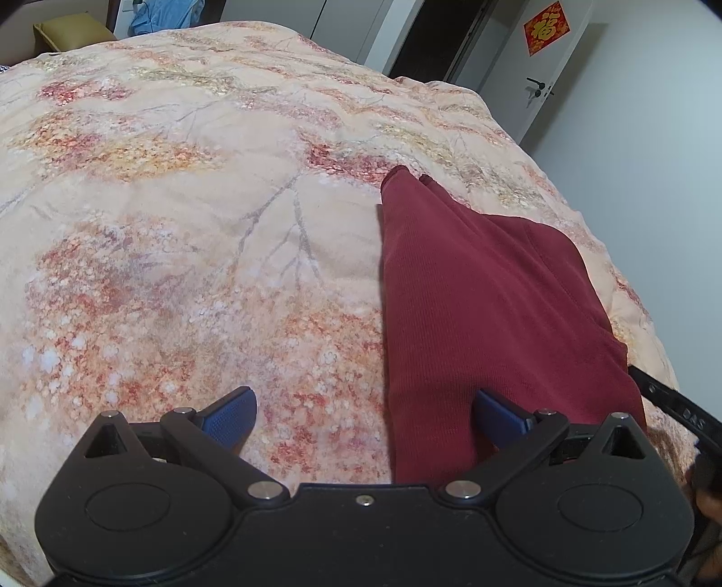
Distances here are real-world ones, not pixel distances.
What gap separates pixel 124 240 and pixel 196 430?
6.25 inches

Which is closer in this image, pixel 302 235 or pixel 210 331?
pixel 210 331

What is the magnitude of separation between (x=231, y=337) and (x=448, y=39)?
461.6 cm

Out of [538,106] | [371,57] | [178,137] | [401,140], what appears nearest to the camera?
[178,137]

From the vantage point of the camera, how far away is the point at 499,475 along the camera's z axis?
6.4 centimetres

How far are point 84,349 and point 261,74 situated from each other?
69.6 cm

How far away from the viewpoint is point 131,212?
188mm

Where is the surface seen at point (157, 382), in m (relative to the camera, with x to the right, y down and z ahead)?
(-0.096, 0.033, 0.131)

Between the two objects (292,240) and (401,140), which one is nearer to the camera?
(292,240)

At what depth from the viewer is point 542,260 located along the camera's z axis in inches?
9.83

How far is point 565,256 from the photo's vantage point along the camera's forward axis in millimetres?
264

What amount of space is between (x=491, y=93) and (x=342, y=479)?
115.19 inches

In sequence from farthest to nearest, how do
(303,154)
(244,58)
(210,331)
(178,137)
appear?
(244,58)
(303,154)
(178,137)
(210,331)

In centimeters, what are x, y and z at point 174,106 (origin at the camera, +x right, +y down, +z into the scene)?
(-25.3, -27.1, 33.4)

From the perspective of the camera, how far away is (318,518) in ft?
0.172

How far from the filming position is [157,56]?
20.73 inches

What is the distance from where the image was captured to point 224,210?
9.21 inches

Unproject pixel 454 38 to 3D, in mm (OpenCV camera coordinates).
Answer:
(1114, -3391, 3084)

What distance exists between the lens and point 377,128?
50.1 centimetres

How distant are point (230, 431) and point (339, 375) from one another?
0.226 feet

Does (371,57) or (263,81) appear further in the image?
(371,57)

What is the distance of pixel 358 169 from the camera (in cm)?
36.9

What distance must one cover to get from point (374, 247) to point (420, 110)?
685 millimetres
